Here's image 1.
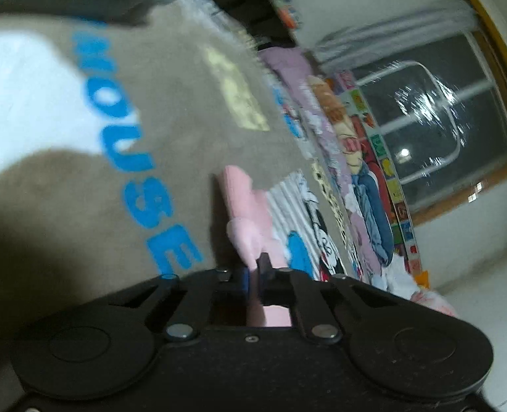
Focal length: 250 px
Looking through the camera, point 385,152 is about 59.4 inches away.
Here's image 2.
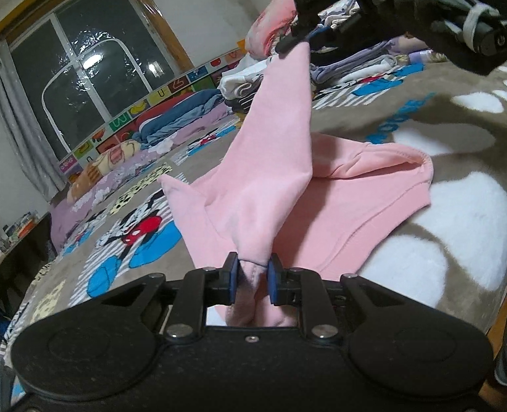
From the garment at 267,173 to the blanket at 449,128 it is 8.1 inches.
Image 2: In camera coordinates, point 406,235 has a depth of 5.4 inches.
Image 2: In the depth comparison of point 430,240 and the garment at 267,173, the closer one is point 430,240.
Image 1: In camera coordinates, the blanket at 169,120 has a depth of 6.1 inches.
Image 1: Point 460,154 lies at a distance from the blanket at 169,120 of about 81.4 inches.
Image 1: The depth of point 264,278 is 4.1 inches.
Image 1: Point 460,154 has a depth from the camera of 53.3 inches.
